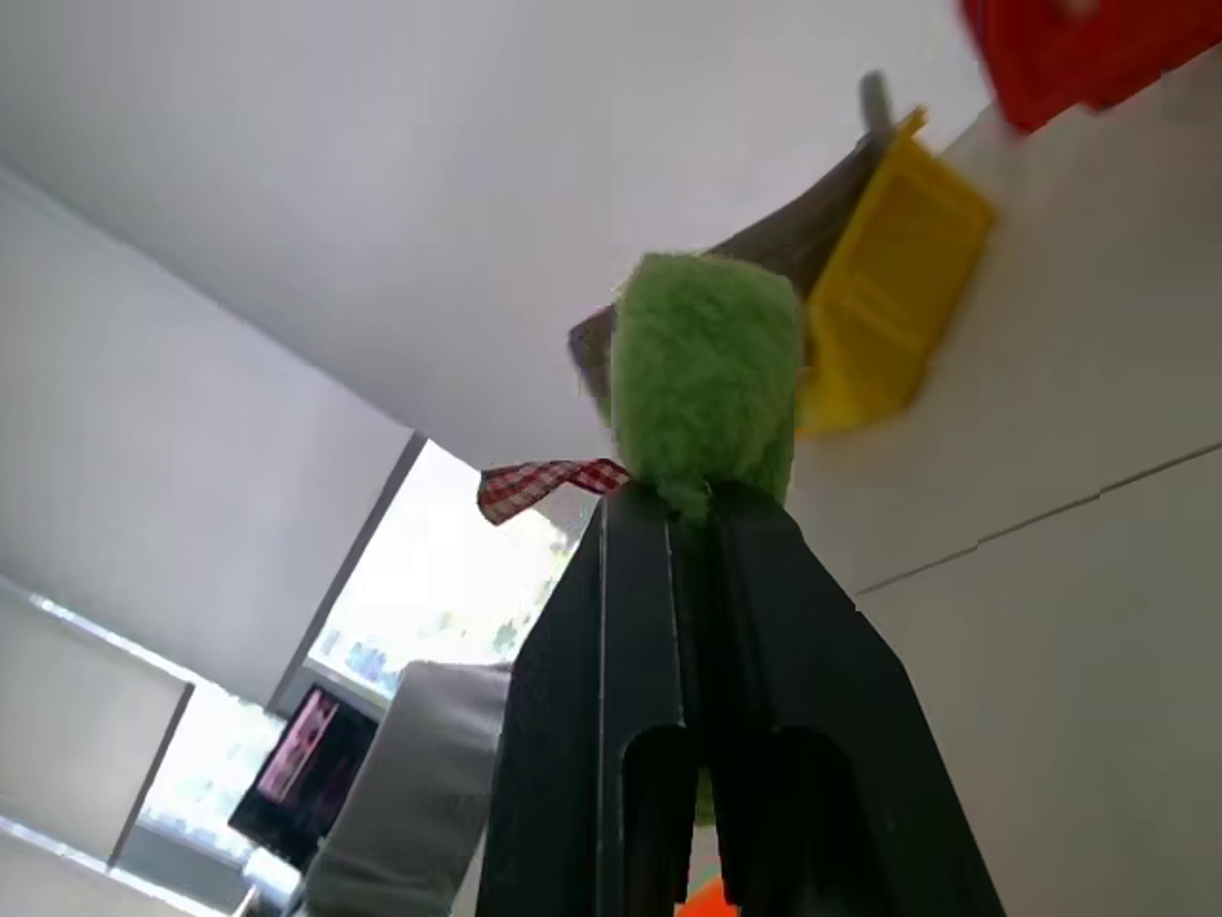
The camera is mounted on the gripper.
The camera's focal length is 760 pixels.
Q1. Depth to the lime-green tag, please.
A1. About 0.089 m.

Q2. Would a 0.01 m slot accommodate the lime-green tag widthwise? (yes/no)
A2. No.

